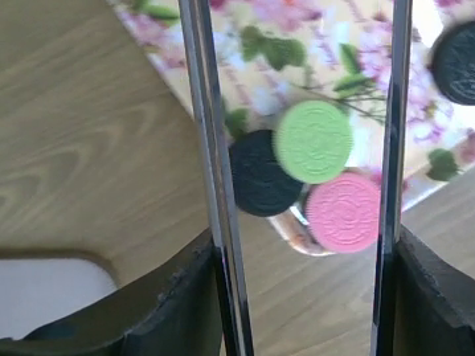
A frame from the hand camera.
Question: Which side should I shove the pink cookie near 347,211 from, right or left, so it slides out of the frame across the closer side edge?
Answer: left

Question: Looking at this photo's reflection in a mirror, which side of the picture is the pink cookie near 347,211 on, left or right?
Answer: left

